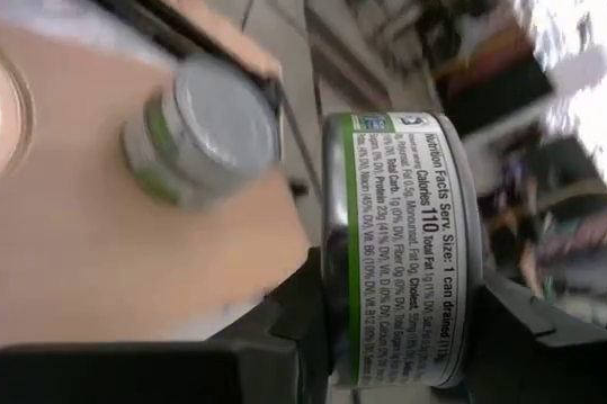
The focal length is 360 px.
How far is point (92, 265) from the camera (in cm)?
19.8
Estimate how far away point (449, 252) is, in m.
0.08
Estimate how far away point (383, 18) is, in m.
4.76
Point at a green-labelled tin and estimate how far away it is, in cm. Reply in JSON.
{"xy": [396, 241], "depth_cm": 8.0}
